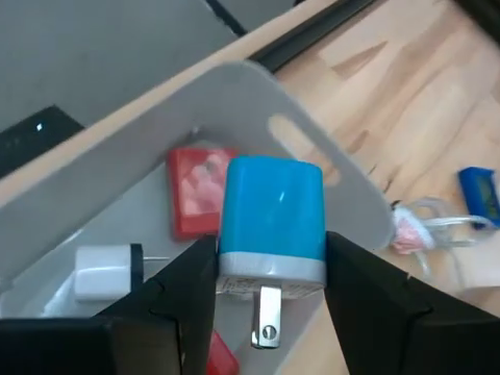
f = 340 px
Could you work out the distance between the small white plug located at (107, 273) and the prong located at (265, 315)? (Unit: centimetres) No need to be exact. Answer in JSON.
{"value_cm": 12}
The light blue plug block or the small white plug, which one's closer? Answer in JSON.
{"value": "light blue plug block"}
